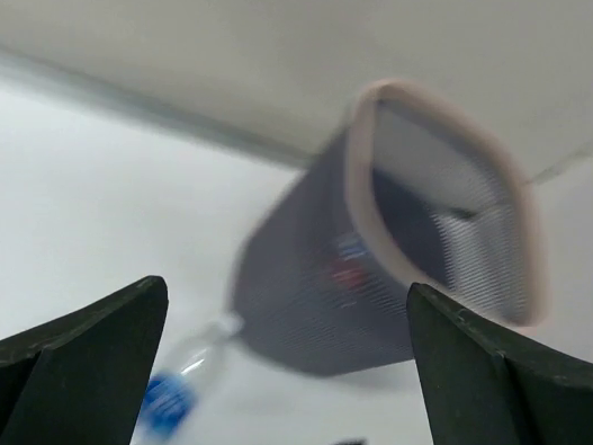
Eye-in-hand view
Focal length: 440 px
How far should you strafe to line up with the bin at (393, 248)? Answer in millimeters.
Right 72 mm
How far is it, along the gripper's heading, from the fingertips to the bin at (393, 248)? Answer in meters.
About 0.123 m
